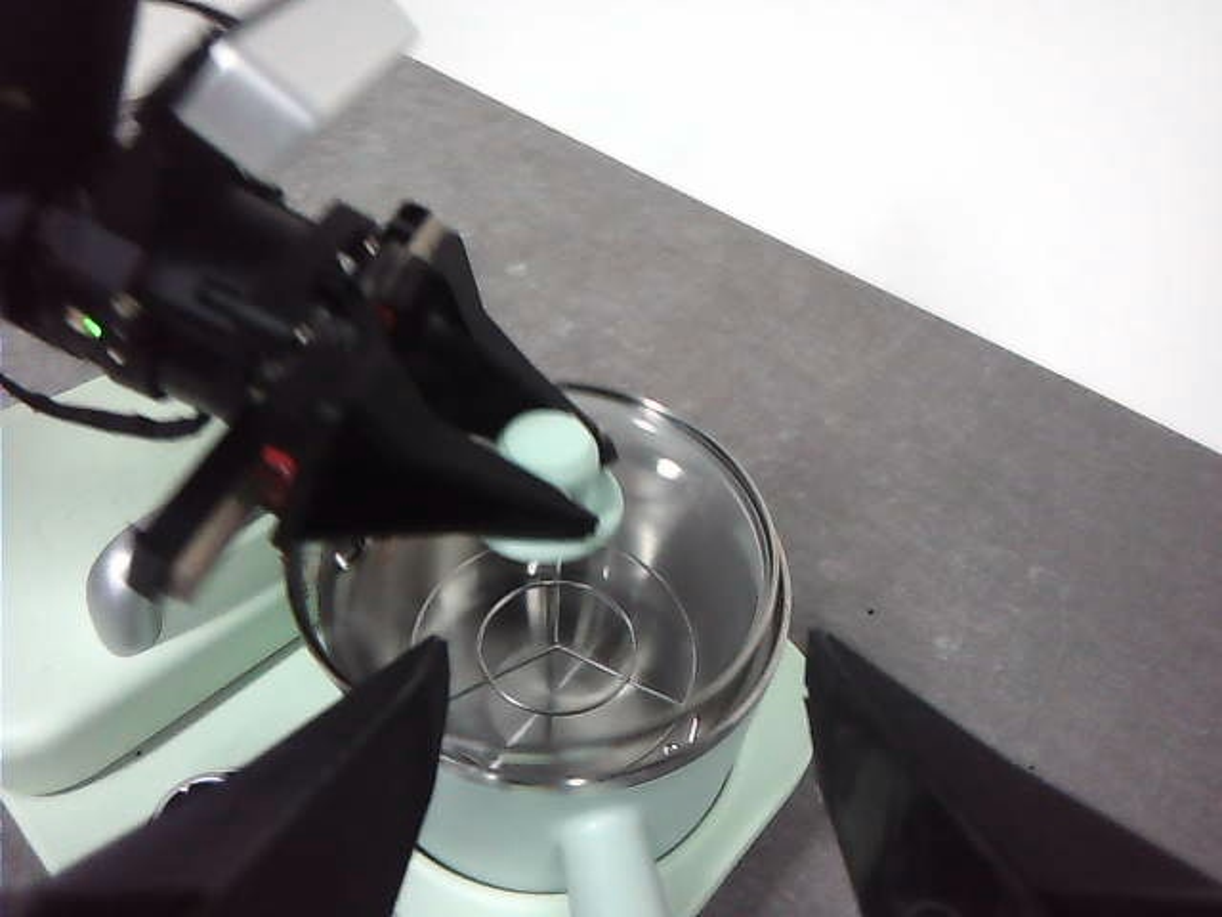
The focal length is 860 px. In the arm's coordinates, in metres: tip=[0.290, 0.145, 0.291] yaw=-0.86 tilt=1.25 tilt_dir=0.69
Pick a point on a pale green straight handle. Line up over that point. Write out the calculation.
Pale green straight handle: pixel (613, 879)
Where the gripper would land: below the image
Offset right in the image ≈ 0.006 m
Offset up in the image ≈ 0.037 m
Image right, in the arm's axes = (cos(yaw), sin(yaw)) = (cos(-0.86), sin(-0.86)) = (0.652, -0.758)
Image up, in the arm's axes = (-sin(yaw), cos(yaw)) = (0.758, 0.652)
Move = offset right * image right + offset up * image up = 0.006 * (0.652, -0.758) + 0.037 * (0.758, 0.652) = (0.032, 0.020) m
Target = tip + move = (0.290, 0.145) + (0.032, 0.020) = (0.322, 0.165) m
Distance to move = sqrt(0.032^2 + 0.020^2) = 0.038 m
Lined up already (within 0.02 m)? 0.038 >= 0.02, so no
